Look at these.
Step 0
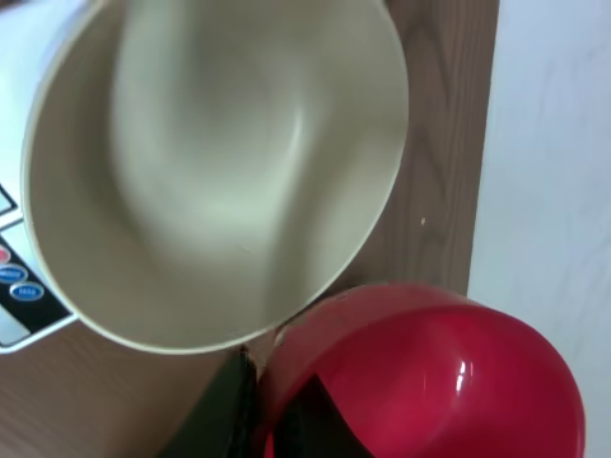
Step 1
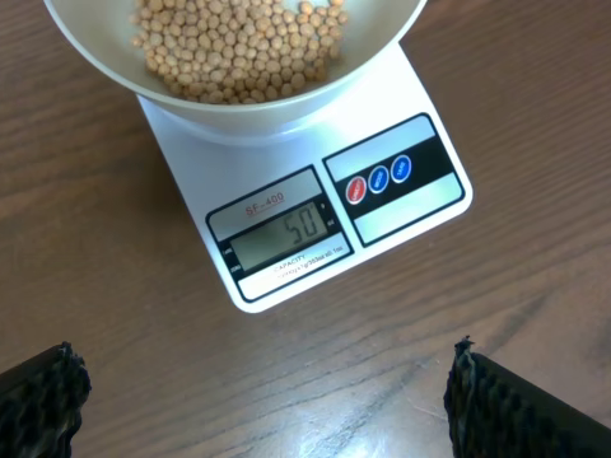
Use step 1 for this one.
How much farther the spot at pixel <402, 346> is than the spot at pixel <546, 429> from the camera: 17 centimeters.
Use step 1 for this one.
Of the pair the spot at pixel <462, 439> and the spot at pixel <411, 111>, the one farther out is the spot at pixel <411, 111>.
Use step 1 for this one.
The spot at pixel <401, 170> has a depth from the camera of 24 centimeters.
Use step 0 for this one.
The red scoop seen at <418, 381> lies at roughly 11 centimeters from the camera.
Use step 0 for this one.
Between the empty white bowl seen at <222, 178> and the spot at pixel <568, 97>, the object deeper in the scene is the spot at pixel <568, 97>.
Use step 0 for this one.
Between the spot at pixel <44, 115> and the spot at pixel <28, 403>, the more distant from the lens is the spot at pixel <28, 403>.
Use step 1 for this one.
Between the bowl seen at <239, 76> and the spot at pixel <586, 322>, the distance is 24 centimeters.
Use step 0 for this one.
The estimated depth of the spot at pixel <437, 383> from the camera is 11 centimeters.
